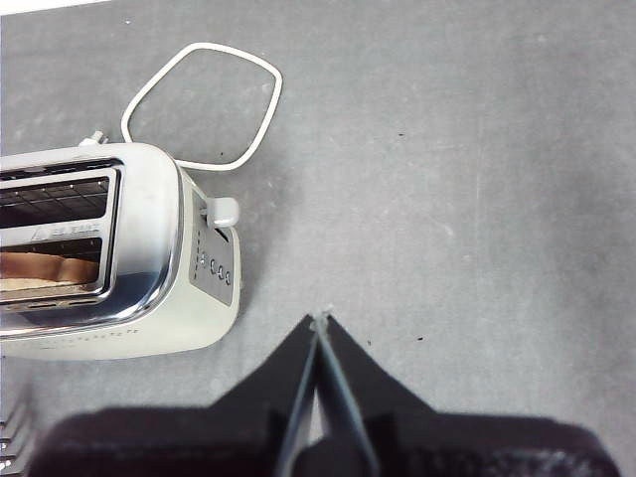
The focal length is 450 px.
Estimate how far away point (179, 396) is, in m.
0.472
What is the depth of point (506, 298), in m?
0.466
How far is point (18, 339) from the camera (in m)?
0.337
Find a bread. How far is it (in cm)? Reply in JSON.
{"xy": [46, 268], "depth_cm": 30.8}
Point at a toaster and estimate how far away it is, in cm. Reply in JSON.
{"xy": [149, 289], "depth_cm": 32.6}
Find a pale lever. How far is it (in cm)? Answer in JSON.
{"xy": [222, 212], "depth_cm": 38.7}
